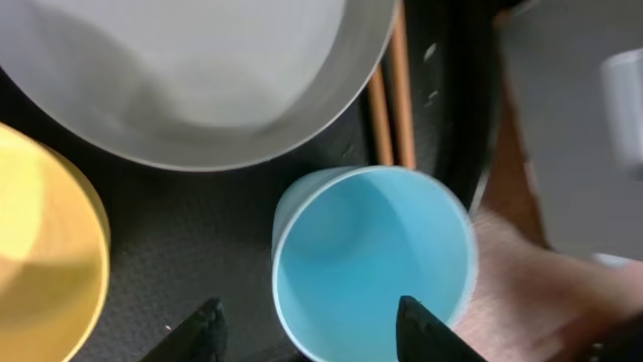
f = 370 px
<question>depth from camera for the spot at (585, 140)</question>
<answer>~20.1 cm</answer>
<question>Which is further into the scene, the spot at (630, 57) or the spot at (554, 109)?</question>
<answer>The spot at (554, 109)</answer>
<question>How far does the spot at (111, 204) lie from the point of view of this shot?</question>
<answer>~18.5 cm</answer>
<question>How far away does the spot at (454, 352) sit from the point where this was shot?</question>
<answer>~6.5 cm</answer>
